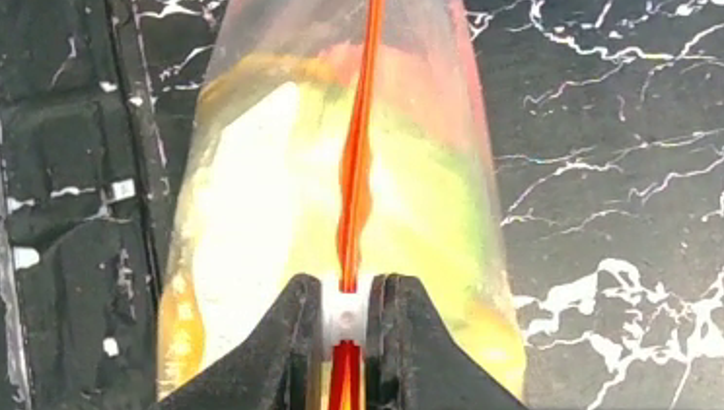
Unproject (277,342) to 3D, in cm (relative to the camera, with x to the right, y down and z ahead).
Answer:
(-1.1, 1.8, 10.9)

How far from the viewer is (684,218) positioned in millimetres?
417

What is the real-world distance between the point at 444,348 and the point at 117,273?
328mm

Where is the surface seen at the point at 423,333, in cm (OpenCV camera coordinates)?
(0.8, 1.7, 11.2)

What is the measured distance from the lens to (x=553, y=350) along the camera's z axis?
402 mm

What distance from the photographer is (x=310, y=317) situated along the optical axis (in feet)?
0.410

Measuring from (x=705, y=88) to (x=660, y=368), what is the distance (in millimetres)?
147

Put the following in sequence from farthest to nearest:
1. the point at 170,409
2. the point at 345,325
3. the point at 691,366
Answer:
the point at 691,366 > the point at 345,325 > the point at 170,409

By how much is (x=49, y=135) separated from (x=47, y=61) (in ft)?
0.128

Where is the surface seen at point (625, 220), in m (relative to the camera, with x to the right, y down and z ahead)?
(0.132, 0.008, 0.416)

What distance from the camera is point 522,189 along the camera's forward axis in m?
0.418

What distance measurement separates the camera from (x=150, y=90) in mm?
426

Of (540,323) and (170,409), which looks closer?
(170,409)

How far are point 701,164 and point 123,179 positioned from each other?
0.949ft

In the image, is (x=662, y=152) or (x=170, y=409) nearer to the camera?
(x=170, y=409)

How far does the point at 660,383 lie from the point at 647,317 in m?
0.032

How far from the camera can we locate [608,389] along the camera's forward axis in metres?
0.398

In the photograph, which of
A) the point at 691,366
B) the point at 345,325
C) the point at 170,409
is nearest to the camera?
the point at 170,409

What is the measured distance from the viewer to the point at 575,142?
42.3 centimetres

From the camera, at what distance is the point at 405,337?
4.32 inches

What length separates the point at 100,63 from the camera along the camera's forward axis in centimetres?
42.8

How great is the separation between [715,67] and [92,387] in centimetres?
34.9
